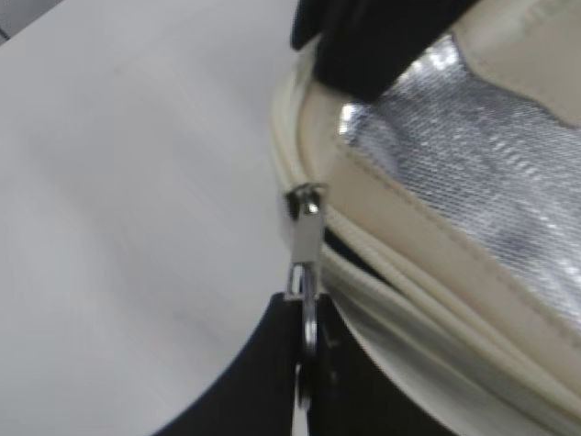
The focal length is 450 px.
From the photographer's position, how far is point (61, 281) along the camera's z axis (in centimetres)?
27.5

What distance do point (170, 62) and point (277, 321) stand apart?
0.878 ft

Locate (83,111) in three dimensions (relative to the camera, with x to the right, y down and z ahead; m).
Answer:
(-0.145, -0.074, 0.315)

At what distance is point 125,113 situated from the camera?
0.31 metres

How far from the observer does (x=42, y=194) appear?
298 millimetres

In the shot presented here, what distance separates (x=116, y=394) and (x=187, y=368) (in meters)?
0.04

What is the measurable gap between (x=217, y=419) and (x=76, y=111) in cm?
30.4

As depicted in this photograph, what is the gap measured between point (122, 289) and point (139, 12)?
0.687 feet

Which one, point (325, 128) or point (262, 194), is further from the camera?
point (262, 194)

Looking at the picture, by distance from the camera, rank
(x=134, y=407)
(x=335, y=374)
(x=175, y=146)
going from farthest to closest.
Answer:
1. (x=175, y=146)
2. (x=134, y=407)
3. (x=335, y=374)

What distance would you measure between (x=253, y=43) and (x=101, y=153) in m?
0.13

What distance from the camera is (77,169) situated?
11.81 inches

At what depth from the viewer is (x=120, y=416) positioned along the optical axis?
244 millimetres

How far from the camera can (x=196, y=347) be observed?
0.25 meters

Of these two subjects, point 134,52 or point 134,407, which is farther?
point 134,52

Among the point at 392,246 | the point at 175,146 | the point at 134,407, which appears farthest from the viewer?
the point at 175,146

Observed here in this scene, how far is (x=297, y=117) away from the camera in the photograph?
0.404ft

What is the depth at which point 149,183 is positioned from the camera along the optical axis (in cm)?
28.9

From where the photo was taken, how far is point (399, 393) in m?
0.07

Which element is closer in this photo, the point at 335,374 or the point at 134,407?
the point at 335,374

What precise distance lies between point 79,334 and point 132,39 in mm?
210

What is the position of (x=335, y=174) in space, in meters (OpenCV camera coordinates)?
(0.012, -0.012, 0.120)

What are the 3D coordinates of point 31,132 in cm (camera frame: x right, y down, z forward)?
(-18.1, -6.0, 31.6)
